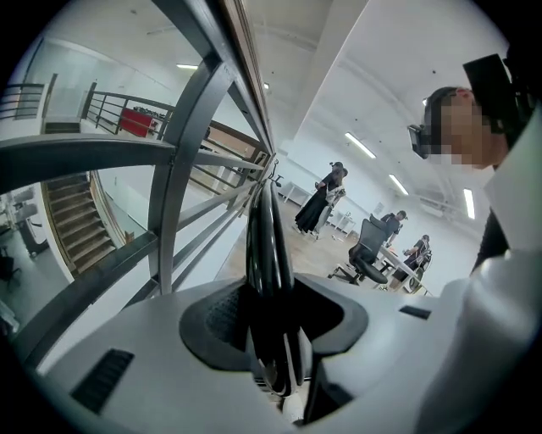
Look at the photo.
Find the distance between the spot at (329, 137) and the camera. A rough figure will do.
Somewhere near 432 cm.

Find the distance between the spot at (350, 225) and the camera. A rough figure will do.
Somewhere near 546 cm.

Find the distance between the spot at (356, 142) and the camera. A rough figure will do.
Somewhere near 319 cm.

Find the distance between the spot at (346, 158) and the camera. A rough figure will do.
Somewhere near 455 cm.

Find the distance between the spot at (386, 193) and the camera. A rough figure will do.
Somewhere near 486 cm.

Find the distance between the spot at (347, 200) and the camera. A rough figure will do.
Somewhere near 515 cm.

